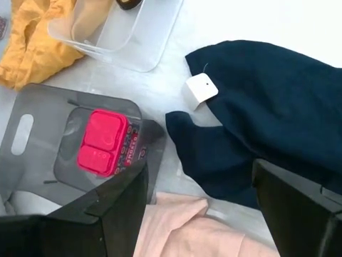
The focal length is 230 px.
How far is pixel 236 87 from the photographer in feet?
0.935

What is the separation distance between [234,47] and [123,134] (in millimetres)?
172

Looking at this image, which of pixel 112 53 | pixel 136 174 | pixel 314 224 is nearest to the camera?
pixel 314 224

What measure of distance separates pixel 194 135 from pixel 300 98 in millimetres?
126

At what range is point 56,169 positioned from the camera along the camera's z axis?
0.374 m

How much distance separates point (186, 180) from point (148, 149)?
0.223 ft

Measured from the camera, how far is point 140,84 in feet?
1.135

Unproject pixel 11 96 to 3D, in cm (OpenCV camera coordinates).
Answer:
(-30.4, -6.2, 45.1)

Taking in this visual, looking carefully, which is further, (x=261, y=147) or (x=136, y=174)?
(x=261, y=147)

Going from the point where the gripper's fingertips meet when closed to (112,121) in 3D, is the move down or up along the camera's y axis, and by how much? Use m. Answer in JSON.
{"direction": "up", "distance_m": 0.026}

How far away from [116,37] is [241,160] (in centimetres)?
27.6

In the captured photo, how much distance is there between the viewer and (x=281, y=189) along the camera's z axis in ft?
0.258

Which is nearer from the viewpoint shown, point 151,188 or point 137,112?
point 137,112

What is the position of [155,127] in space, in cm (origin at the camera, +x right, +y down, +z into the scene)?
(-1.8, -0.1, 27.0)

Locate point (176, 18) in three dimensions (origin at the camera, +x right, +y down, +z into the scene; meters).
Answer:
(0.008, -0.161, 0.342)

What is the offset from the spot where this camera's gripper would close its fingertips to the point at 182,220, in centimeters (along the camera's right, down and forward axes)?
(-0.2, 7.7, 13.3)

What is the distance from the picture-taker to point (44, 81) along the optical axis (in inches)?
16.63

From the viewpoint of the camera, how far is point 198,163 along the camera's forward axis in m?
0.268

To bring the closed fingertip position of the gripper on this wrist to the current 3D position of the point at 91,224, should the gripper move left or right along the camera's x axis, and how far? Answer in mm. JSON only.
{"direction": "left", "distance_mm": 33}

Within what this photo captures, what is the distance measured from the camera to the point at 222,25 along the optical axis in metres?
0.314

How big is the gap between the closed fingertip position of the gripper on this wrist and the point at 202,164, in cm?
16.0

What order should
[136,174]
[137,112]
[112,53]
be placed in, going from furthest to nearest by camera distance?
[112,53]
[137,112]
[136,174]

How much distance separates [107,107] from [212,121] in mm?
128

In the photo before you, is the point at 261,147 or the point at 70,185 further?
the point at 70,185

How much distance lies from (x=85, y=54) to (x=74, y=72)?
0.036m

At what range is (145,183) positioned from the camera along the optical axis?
9.9 centimetres

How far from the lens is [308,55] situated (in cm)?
25.8
